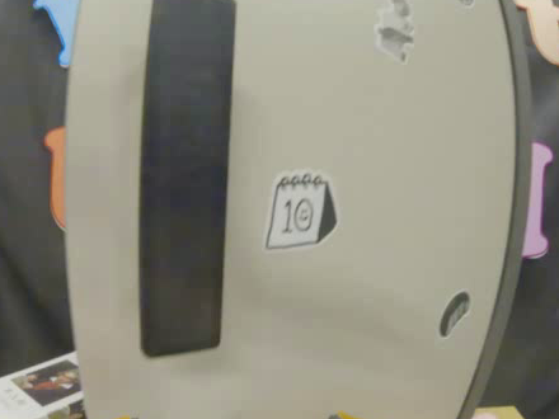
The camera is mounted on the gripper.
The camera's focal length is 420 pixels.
dist the surface at [521, 295] to the surface at [41, 174] = 120.1 cm.
measured distance the surface at [513, 198] to the surface at [31, 172] = 95.3 cm.
est. distance the surface at [28, 236] to the surface at [446, 332] = 91.2 cm.
the surface at [521, 295] depth estimate = 89.2 cm.
farther from viewpoint the surface at [3, 104] vs the surface at [446, 332] = The surface at [3, 104].
